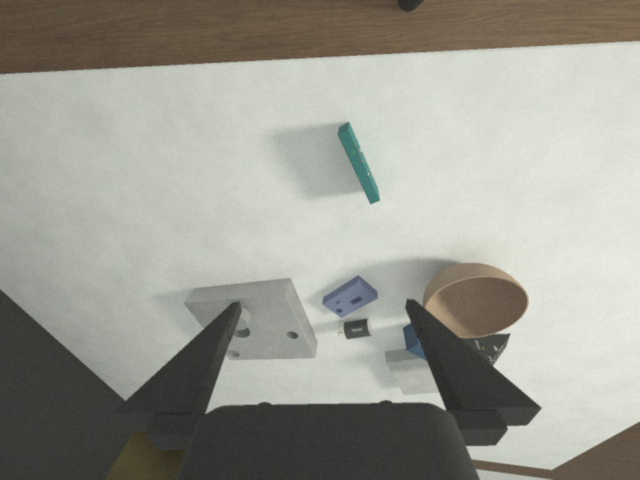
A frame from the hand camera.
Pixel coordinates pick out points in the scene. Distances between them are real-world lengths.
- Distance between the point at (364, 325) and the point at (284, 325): 15.0cm
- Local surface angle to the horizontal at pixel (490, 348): 90 degrees
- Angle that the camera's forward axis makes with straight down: 36 degrees
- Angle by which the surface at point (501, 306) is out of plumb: 23 degrees
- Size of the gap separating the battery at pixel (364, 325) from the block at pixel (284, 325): 6.1cm
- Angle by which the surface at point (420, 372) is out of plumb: 90 degrees
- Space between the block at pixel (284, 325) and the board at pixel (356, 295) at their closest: 4.7cm
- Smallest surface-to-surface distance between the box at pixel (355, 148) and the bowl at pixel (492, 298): 15.0cm
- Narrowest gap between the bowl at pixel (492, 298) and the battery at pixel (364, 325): 11.3cm
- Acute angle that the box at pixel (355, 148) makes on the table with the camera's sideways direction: 61 degrees
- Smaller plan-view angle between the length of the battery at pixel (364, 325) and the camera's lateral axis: 24 degrees
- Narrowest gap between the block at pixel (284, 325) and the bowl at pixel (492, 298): 21.5cm
